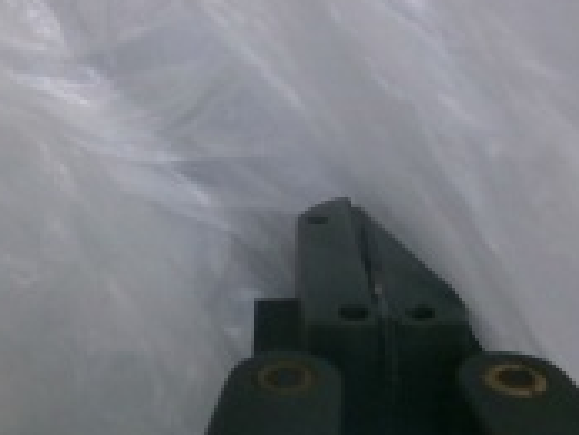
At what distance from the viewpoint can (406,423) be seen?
0.078 m

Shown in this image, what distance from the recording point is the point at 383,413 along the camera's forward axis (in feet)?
0.255

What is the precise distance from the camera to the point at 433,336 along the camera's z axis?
0.077 metres

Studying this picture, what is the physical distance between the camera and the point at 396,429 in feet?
0.255

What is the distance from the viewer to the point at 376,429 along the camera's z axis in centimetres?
7.8

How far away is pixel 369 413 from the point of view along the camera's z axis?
0.255 feet
